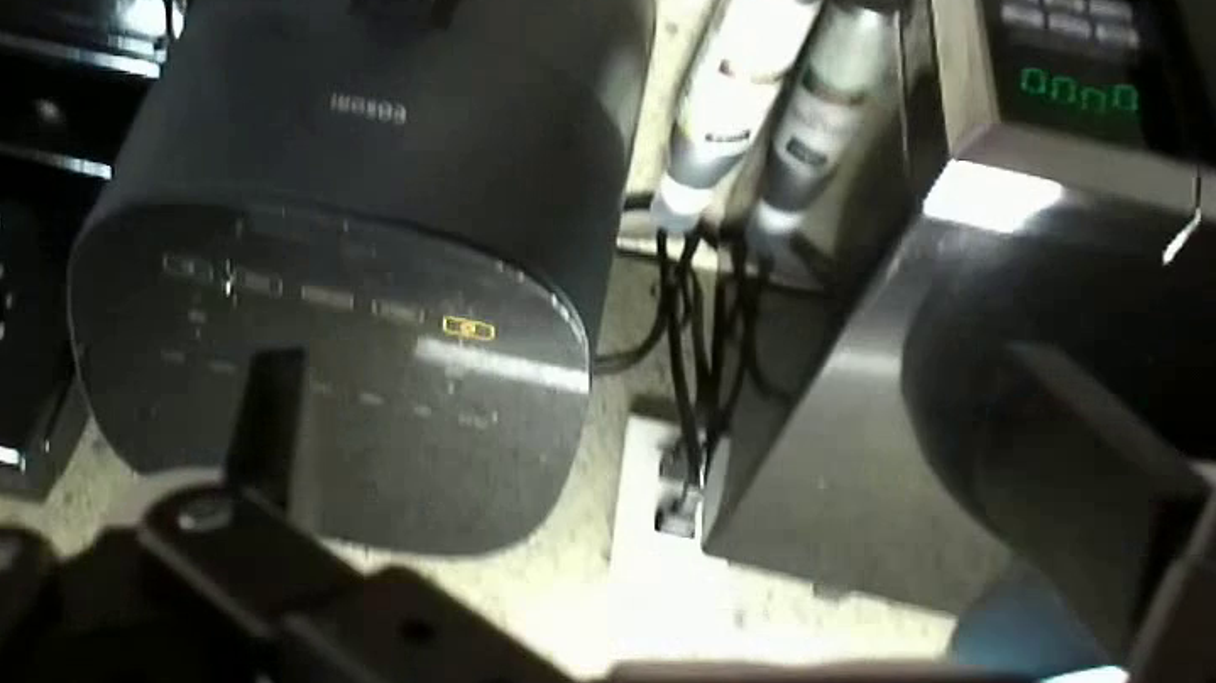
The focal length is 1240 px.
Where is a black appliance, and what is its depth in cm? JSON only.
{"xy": [350, 173], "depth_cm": 54.9}
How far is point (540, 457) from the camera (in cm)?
62.7
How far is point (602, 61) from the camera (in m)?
0.660
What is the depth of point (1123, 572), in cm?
13.1
